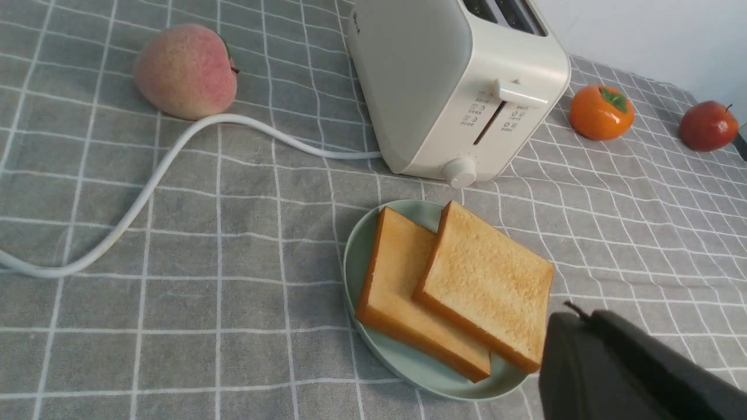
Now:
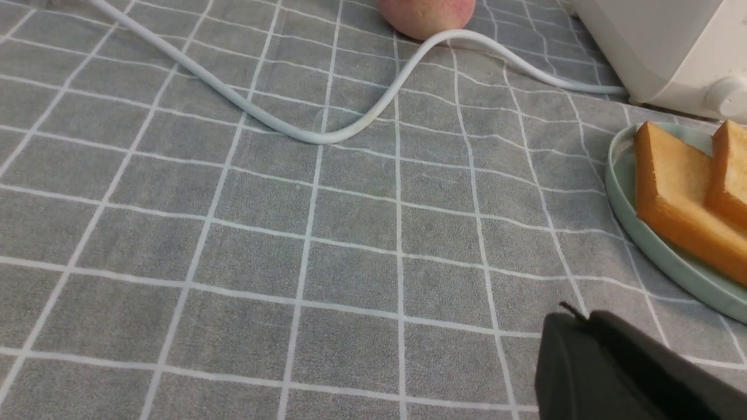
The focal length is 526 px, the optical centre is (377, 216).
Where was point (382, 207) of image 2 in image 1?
[122, 342]
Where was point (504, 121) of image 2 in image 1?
[261, 213]
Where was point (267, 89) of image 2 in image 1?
[5, 212]
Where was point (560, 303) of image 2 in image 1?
[279, 413]
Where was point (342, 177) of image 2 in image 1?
[83, 312]
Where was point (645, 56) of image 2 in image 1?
[396, 134]
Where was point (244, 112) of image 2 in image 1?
out of view
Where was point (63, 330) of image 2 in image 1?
out of view
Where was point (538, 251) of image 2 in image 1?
[270, 356]
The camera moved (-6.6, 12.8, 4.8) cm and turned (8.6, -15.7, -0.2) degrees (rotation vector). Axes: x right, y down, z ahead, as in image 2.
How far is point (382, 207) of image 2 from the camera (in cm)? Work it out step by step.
Match in image 1: (122, 342)
Lens distortion: small
With the camera's turn undone = (122, 342) rotated by (-8.6, 15.7, 0.2) degrees = (275, 414)
Shift in y = 414 - 207 = 207 px
Pixels from centre = 414 - 216 = 198 px
Depth = (focal length * move down - pixels from centre * move ahead) / shift = (526 * 12.8 - 198 * 4.8) / 207 = (6732.8 - 950.4) / 207 = 5782.4 / 207 = 27.9 cm
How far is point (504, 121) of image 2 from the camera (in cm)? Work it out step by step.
Match in image 1: (261, 213)
Lens distortion: small
With the camera's turn undone = (261, 213) rotated by (-8.6, 15.7, 0.2) degrees = (407, 292)
Shift in y = 292 - 121 = 171 px
Pixels from centre = 292 - 216 = 76 px
Depth = (focal length * move down - pixels from centre * move ahead) / shift = (526 * 12.8 - 76 * 4.8) / 171 = (6732.8 - 364.8) / 171 = 6368 / 171 = 37.2 cm
